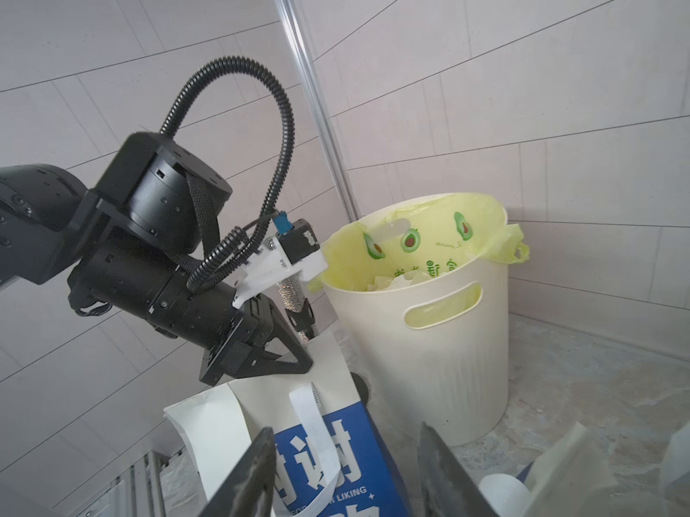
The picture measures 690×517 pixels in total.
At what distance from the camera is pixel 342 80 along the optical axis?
67.6 cm

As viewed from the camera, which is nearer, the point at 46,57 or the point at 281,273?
the point at 281,273

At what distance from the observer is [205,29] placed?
0.626 meters

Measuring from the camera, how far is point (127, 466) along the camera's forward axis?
2.088ft

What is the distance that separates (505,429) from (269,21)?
35.58 inches

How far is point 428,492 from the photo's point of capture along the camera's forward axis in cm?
7.8

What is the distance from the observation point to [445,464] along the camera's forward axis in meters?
0.073

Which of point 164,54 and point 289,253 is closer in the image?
point 289,253

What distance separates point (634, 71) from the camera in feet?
1.143

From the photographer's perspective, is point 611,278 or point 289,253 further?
point 611,278

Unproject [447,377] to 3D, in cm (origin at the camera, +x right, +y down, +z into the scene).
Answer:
(13.2, 14.3, 36.5)

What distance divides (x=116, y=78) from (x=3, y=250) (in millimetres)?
522

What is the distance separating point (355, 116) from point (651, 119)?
0.505m

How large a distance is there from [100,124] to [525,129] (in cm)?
73.4

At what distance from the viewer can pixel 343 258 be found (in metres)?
0.490

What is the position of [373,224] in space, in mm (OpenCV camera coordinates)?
(51, -56, 530)

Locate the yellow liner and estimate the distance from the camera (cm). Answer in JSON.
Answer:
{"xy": [433, 244], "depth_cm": 51.7}

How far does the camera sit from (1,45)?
47.2 centimetres
